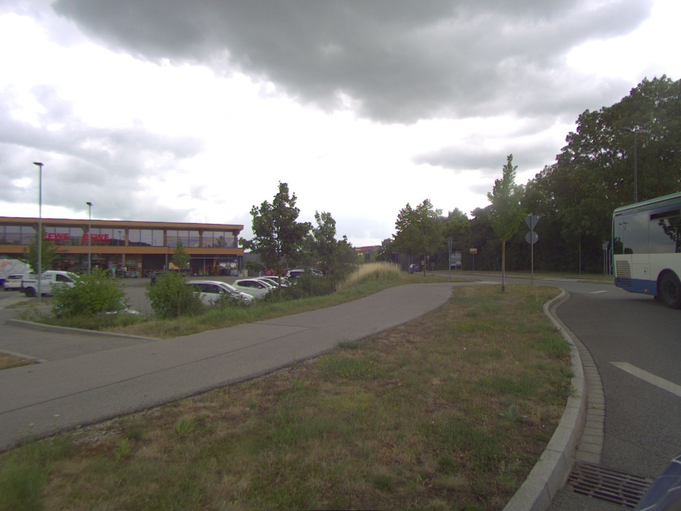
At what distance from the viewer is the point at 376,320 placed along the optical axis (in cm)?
909

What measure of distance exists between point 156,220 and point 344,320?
6258cm

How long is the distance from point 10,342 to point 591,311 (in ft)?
42.4

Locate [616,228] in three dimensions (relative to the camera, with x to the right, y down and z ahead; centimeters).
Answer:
(934, -86, 1417)

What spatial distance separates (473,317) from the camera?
9379 millimetres

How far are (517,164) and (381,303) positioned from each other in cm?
857

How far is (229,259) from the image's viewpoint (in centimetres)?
7165

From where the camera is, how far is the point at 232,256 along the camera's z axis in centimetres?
7148

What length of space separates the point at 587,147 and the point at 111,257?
199 feet

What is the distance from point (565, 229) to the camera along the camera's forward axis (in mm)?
41727

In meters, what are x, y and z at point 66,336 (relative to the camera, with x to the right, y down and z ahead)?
(-5.47, 1.55, 8.54)

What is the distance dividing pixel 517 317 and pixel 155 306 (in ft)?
31.3

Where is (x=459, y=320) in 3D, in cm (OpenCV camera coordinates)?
(252, 132, 890)

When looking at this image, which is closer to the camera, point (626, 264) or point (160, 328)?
point (160, 328)

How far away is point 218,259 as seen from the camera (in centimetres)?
7085

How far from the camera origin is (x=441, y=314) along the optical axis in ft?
32.2

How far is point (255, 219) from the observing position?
19.1 m

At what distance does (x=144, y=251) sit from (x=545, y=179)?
57.0 meters

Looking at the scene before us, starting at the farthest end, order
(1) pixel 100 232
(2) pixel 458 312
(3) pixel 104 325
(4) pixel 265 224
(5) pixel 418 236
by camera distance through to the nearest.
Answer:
1. (1) pixel 100 232
2. (5) pixel 418 236
3. (4) pixel 265 224
4. (2) pixel 458 312
5. (3) pixel 104 325

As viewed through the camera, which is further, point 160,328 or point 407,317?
point 407,317

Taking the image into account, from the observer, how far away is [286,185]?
2030cm

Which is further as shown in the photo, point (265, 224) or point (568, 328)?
point (265, 224)

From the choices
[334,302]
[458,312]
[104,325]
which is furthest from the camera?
[334,302]
